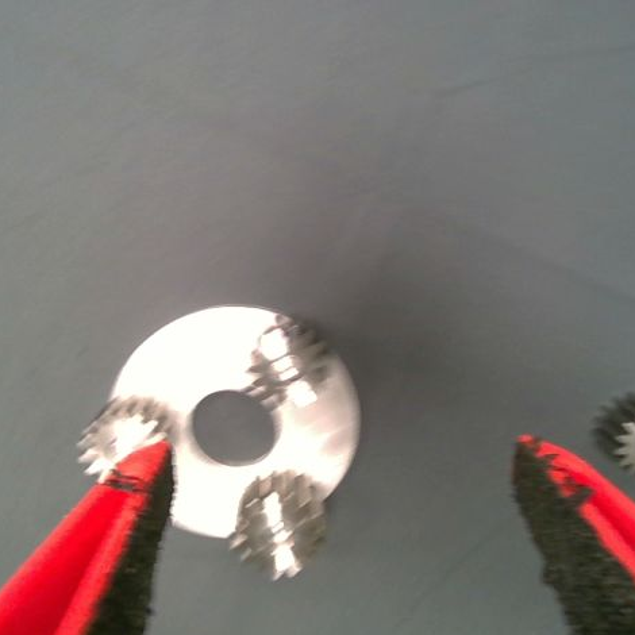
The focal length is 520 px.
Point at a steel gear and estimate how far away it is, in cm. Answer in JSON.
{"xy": [281, 527], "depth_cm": 27.9}
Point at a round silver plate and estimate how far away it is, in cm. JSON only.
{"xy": [200, 357], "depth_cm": 27.2}
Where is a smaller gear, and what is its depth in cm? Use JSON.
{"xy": [130, 424], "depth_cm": 25.9}
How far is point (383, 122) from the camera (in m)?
0.26
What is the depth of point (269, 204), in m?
0.27
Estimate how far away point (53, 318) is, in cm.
27.0
